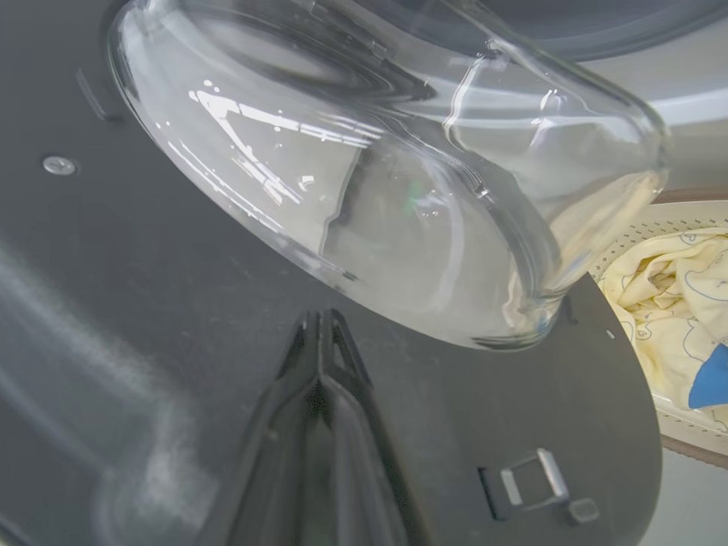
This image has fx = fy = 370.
What's the range from the camera to the spot at (690, 273)? Tell me briefly. -> Roughly 16.6 in.
For this image, determine the depth of the spot at (673, 269). Tell me briefly. -> Around 17.0 in.
Give me the depth of the spot at (669, 92). Tell me briefly. -> 11.7 in or so.
Determine whether the spot at (717, 426) is positioned at a distance of less than 10 in from the camera. -> No.
What's the depth to the spot at (726, 301)? Tell me briefly. -> 15.6 in from the camera.
Give me the range from the camera to the spot at (720, 226). Tell me briefly. -> Depth: 14.6 in.
